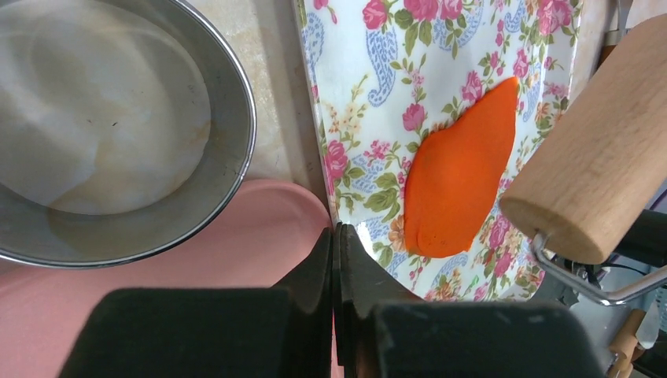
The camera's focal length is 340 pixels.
Going sideways from the right border of the picture to the dough near column 105, row 108, would the path cross the rolling pin near column 587, row 183's horizontal position? Answer: yes
To move the metal bowl near column 49, row 238 toward the middle of the image, do I slide it left or right? Answer: right
Would you be wrong to say the dough near column 105, row 108 is in neither the centre nor the right of the picture? Answer: no
